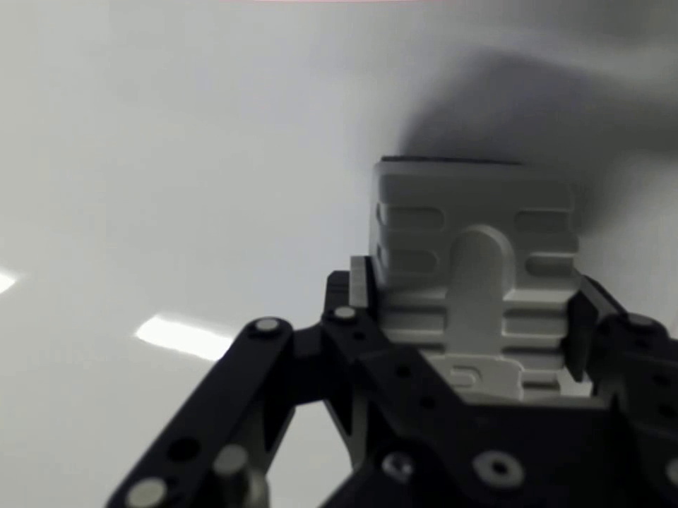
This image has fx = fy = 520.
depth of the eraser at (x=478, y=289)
0.155 metres
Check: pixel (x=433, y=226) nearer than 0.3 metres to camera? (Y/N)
Y
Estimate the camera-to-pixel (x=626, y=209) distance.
0.197 metres
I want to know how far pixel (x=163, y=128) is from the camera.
0.213 metres
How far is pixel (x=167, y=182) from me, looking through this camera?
0.224 metres
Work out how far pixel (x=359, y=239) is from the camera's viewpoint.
0.220 metres
